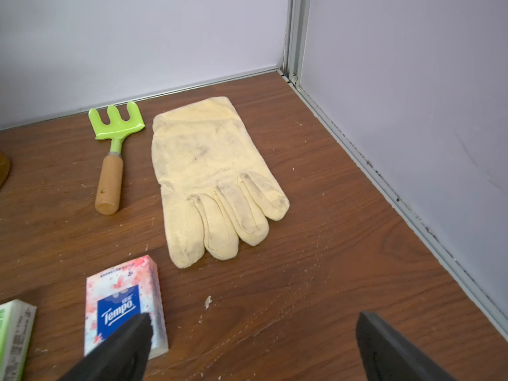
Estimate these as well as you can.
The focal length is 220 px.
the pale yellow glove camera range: 27.2 cm
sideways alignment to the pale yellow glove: left: 3.4 cm
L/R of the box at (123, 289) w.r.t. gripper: left
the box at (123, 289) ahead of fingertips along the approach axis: 7.5 cm
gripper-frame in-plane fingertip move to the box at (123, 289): left: 10.8 cm; down: 6.0 cm
